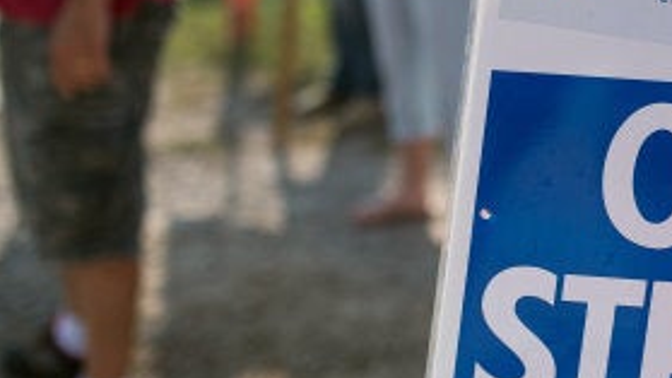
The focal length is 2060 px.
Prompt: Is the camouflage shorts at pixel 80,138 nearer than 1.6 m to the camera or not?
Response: no

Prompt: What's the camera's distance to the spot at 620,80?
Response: 2.65 m

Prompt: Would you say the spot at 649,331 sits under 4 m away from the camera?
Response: yes

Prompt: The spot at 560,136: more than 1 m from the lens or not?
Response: yes

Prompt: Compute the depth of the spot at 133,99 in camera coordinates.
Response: 4.09 m

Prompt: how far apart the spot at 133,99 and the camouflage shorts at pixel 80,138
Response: 0.14 m

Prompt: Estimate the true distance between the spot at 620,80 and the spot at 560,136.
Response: 0.11 m

